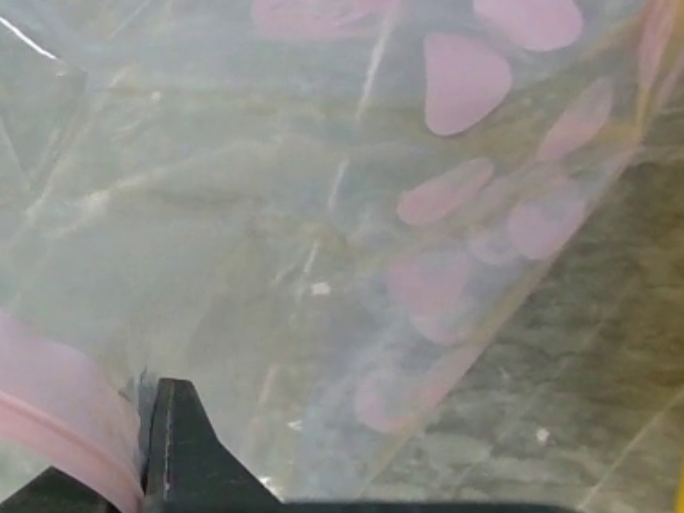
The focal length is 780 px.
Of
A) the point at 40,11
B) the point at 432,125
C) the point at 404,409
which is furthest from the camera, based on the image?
the point at 40,11

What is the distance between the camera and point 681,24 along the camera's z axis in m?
0.369

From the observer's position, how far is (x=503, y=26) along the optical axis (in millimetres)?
378

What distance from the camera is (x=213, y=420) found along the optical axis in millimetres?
356

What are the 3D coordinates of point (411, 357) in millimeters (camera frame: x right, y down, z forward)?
(29, 45, 358)

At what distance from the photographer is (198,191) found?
38.0 centimetres

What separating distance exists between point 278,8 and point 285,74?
35 millimetres

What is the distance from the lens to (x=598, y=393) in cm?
34.4

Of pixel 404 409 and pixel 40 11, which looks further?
pixel 40 11

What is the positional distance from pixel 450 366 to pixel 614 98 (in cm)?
13.5

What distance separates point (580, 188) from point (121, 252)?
211 mm

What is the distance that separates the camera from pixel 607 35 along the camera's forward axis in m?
0.374

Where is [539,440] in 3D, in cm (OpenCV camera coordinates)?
(8.0, 7.7, 34.3)

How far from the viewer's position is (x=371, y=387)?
35.5 centimetres

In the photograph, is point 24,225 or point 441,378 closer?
point 441,378

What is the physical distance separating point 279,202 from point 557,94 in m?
0.131

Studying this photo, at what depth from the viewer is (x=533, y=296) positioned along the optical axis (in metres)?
0.353

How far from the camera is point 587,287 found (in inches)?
13.88

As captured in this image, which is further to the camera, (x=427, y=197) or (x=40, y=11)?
(x=40, y=11)

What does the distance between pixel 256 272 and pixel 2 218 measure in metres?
0.138

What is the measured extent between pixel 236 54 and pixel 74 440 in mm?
324

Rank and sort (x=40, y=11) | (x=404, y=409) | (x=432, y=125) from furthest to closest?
(x=40, y=11) → (x=432, y=125) → (x=404, y=409)

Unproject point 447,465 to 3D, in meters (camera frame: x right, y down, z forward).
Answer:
(0.044, 0.089, 0.344)
